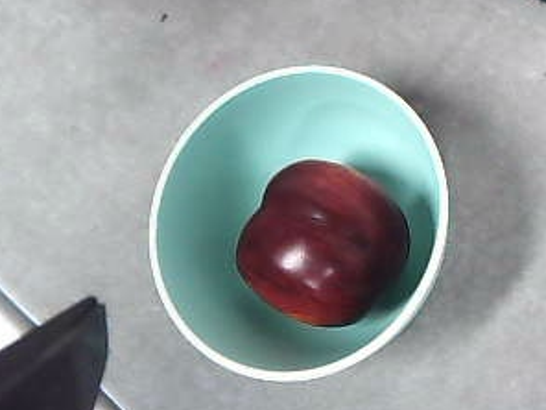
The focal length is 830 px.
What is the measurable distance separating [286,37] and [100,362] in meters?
0.29

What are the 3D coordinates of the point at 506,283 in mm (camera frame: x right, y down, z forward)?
(94, 32, 332)

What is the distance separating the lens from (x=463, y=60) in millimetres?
360

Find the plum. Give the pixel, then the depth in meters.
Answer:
[325,242], 0.306 meters

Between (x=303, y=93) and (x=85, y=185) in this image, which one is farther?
(x=85, y=185)

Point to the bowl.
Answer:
(203, 209)

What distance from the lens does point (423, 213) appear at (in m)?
0.34

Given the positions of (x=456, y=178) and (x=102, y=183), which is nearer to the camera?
(x=456, y=178)

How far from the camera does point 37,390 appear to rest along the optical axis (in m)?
0.10

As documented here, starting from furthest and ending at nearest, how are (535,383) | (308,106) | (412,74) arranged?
(412,74), (308,106), (535,383)

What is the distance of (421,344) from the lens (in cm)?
34.0

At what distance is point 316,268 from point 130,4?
206mm

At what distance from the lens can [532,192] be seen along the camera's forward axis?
33.5cm

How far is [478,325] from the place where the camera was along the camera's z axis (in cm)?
33.2

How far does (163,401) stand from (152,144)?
119 millimetres

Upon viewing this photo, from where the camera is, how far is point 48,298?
1.351 ft

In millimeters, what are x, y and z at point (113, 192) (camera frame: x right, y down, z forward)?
(-76, -6, 413)

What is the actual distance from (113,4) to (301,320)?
0.705ft

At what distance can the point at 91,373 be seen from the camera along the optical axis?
0.399ft
